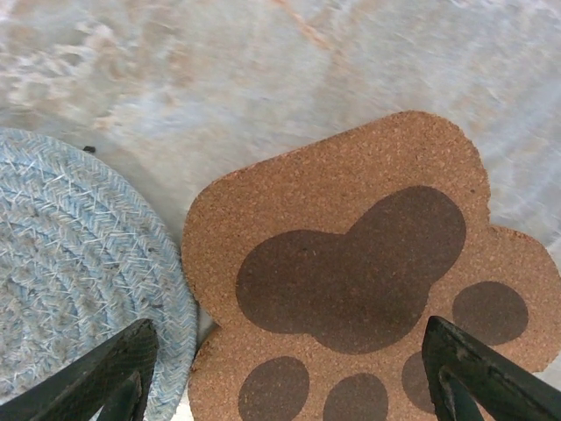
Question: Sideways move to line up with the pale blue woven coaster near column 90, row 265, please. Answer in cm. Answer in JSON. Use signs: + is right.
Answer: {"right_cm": -5.6}

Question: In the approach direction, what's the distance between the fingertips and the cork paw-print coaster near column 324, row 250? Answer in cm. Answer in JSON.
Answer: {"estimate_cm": 1.2}

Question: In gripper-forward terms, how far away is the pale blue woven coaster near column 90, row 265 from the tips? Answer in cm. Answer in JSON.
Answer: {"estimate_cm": 0.8}

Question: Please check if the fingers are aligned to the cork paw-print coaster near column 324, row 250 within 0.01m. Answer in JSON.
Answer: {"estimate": false}

